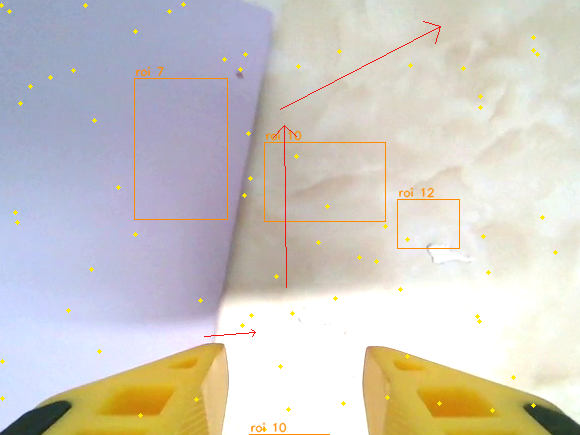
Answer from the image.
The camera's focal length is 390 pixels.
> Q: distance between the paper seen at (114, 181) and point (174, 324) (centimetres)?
5.3
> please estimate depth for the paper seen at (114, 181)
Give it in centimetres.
12.7
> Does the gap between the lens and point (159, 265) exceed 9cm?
yes
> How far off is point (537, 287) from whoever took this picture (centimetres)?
13.8
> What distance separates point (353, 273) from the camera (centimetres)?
13.5
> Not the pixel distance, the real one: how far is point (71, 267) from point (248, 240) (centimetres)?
6.1
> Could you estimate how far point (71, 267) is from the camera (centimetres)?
13.0
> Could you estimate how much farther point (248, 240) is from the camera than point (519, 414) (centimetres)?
7.1
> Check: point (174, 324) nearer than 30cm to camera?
yes
